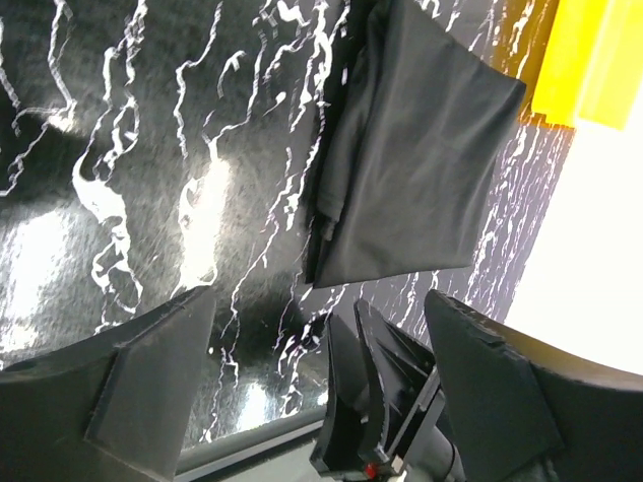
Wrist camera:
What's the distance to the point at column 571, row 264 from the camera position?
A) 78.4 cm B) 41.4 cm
A

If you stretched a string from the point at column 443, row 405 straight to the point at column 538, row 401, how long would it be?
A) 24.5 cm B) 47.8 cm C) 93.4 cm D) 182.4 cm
A

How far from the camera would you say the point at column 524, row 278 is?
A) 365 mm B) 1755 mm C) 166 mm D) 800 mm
D

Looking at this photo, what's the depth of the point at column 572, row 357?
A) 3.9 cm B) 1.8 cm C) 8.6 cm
C

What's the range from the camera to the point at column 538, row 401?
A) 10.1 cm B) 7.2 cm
B

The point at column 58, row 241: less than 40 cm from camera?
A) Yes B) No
A

